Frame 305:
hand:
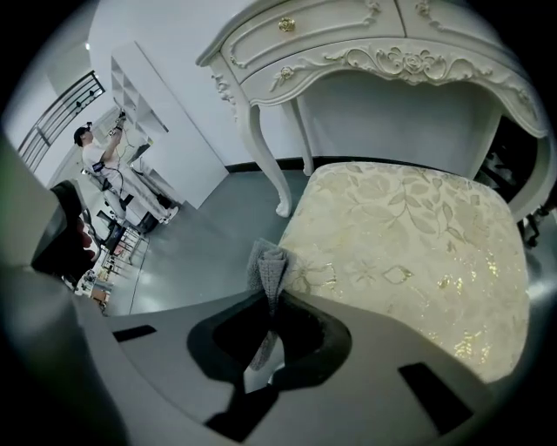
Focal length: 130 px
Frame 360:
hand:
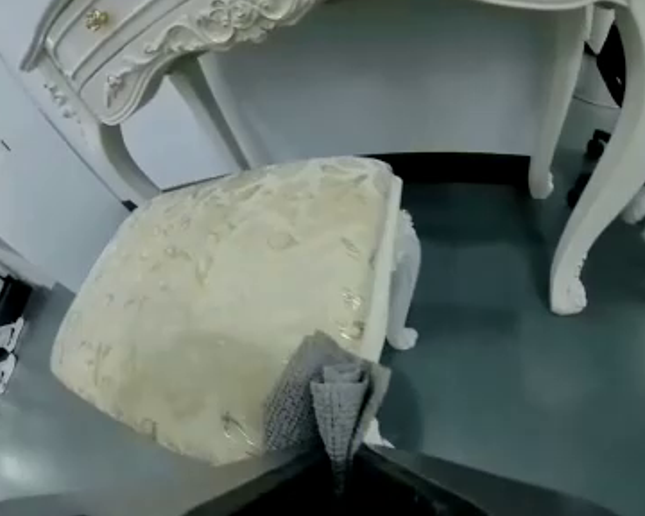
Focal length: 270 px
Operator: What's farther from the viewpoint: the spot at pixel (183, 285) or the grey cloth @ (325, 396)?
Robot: The spot at pixel (183, 285)
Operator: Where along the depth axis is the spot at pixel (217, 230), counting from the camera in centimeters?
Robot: 21.5cm
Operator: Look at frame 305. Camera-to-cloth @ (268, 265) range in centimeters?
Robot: 10.0cm
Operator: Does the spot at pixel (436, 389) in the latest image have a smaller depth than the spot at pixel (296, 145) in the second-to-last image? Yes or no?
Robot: Yes
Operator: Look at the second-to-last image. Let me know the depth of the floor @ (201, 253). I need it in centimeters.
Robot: 92.5cm
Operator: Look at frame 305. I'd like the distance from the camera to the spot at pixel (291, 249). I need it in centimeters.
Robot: 13.6cm
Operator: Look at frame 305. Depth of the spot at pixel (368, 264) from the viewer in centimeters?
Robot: 9.4cm
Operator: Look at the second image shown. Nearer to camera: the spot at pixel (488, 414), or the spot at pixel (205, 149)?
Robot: The spot at pixel (488, 414)
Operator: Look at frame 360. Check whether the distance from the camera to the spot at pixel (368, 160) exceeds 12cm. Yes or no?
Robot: Yes
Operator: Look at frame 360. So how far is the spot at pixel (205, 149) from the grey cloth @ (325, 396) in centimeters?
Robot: 117.7cm
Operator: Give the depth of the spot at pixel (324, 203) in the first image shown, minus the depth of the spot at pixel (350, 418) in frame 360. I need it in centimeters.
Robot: 5.8cm
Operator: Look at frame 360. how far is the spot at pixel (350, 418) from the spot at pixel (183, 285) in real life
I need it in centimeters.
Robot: 15.2cm
